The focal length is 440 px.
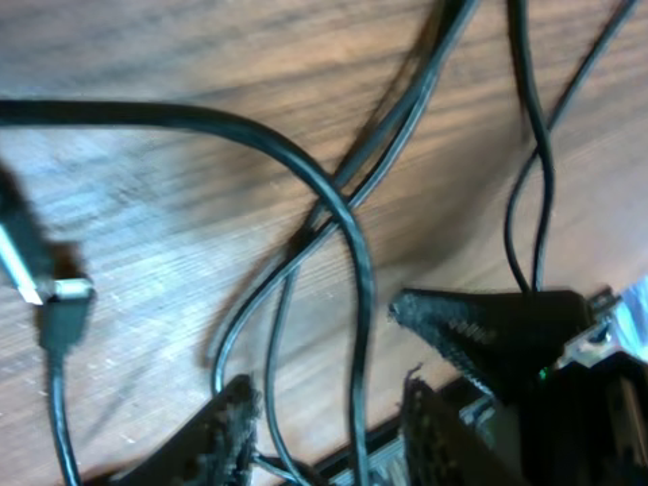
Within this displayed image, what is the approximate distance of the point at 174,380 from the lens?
0.182m

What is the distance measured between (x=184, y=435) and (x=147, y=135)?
2.73 inches

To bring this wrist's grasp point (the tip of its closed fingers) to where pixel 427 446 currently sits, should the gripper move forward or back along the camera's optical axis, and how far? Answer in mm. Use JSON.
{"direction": "back", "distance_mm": 22}

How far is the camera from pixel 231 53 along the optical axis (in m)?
0.100

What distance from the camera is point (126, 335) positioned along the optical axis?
0.487 ft

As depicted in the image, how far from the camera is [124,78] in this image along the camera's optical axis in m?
0.093

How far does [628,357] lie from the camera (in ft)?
0.554

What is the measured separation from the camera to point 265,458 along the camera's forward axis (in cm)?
28.5

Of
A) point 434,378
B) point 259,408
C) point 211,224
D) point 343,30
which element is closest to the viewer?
point 343,30

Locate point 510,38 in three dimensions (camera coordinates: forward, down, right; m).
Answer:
(0.141, -0.067, 0.061)

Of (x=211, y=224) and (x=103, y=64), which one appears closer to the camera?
(x=103, y=64)

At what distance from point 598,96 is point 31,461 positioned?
11.10 inches

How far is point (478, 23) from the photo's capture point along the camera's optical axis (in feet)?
0.426

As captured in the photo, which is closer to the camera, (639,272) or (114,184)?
(114,184)

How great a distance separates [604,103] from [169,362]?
223 mm

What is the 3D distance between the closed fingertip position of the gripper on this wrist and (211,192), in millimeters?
66

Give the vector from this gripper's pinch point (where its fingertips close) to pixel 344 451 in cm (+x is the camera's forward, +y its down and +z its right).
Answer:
(29.4, 15.2, 1.7)

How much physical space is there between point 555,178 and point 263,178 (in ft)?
0.566

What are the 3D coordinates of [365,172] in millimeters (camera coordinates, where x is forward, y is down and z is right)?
(150, -24, 14)

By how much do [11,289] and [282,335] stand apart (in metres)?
0.110

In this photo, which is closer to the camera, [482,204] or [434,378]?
[482,204]

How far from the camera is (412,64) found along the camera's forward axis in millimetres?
128

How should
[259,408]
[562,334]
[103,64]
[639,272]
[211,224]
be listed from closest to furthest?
[103,64] → [211,224] → [562,334] → [259,408] → [639,272]

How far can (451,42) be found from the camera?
0.124 m

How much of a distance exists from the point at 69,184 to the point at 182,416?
140mm

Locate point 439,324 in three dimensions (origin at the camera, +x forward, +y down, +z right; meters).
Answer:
(0.196, 0.037, 0.052)

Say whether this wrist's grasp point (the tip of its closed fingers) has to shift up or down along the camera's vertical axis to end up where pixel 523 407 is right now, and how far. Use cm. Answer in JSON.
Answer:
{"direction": "down", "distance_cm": 4.0}
